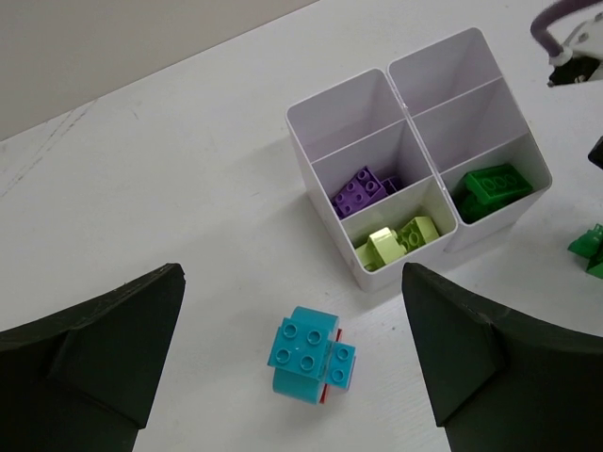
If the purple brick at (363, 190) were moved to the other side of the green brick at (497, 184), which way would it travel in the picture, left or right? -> right
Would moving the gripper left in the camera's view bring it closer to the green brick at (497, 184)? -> no
